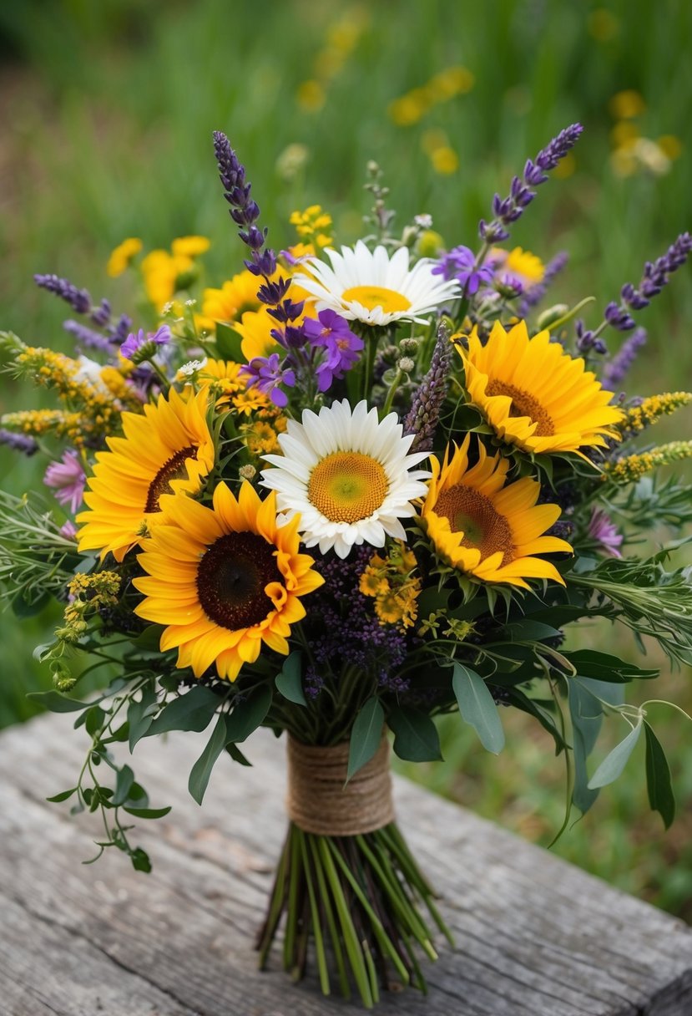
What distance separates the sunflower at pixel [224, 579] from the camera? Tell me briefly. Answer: Somewhere near 0.894 m.
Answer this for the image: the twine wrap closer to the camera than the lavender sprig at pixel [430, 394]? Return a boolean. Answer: False
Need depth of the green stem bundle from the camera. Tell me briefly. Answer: Estimated at 1.065 m.
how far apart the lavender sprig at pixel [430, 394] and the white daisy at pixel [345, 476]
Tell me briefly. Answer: roughly 0.062 m
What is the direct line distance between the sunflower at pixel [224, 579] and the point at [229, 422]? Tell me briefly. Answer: Roughly 0.087 m.
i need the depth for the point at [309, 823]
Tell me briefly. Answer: About 1.063 m.
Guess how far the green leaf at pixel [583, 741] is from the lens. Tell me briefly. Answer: Close to 0.979 m.
